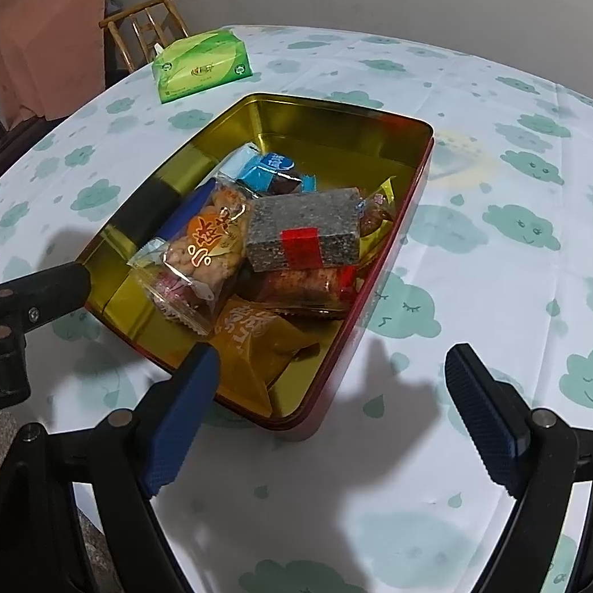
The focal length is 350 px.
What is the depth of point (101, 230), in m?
0.195
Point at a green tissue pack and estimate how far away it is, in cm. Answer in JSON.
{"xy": [201, 68], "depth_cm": 39.4}
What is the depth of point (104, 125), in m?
0.397
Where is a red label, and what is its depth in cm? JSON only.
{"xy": [304, 235], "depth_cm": 16.9}
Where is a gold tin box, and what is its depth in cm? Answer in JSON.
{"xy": [338, 125], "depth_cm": 28.5}
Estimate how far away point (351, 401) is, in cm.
17.5
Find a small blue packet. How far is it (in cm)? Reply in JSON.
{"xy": [272, 170], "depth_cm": 22.0}
